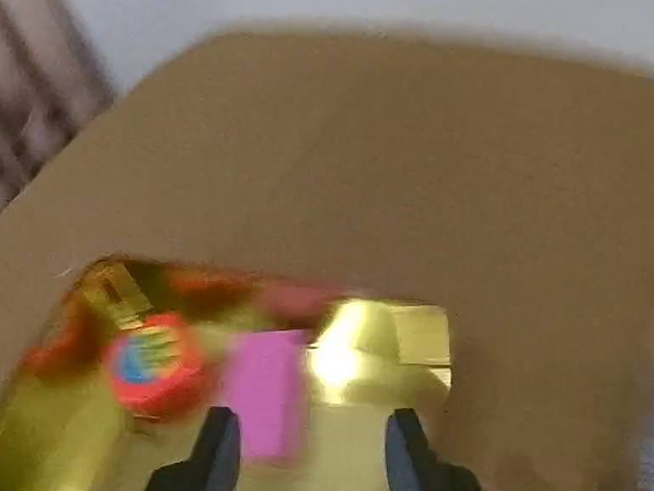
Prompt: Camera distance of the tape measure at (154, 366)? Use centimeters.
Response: 24.5 cm.

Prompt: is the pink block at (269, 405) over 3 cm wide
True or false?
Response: True.

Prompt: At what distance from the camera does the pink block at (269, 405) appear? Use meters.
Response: 0.231 m.

